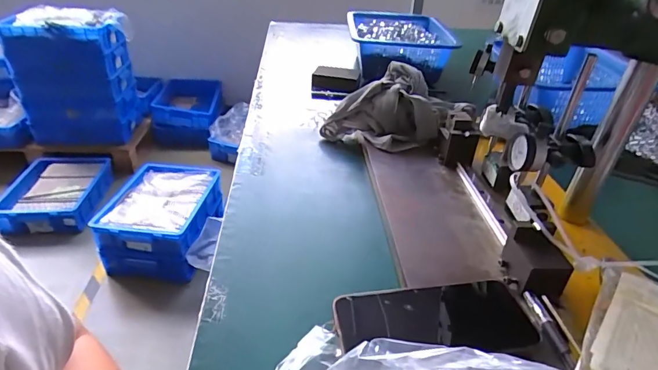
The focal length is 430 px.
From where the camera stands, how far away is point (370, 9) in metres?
1.083

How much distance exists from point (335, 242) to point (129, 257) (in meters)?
1.185

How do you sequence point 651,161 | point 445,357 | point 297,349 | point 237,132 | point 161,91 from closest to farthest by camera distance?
point 445,357
point 297,349
point 651,161
point 237,132
point 161,91

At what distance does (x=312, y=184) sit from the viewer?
23.23 inches

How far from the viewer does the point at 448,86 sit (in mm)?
954

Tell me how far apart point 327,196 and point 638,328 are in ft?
1.158

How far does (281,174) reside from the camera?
1.991 ft

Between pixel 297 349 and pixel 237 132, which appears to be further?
pixel 237 132

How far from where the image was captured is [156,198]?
1.533 metres

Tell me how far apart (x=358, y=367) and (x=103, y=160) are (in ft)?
6.616

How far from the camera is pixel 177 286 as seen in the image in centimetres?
142.4

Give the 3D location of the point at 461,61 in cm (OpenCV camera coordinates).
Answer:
(28.2, -26.2, 91.1)

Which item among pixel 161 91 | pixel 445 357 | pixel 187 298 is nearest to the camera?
pixel 445 357

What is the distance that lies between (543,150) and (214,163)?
6.371ft

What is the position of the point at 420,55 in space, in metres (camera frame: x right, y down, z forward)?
(0.191, -0.269, 0.892)

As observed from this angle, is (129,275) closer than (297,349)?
No

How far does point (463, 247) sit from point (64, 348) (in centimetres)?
37.0

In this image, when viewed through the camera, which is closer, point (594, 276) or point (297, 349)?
point (297, 349)

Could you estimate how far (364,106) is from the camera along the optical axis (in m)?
0.684

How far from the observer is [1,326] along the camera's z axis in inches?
8.96

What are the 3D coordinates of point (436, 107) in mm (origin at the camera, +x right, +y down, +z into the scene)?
(172, -124, 687)

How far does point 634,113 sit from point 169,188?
4.881 ft

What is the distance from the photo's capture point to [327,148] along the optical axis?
0.702 metres
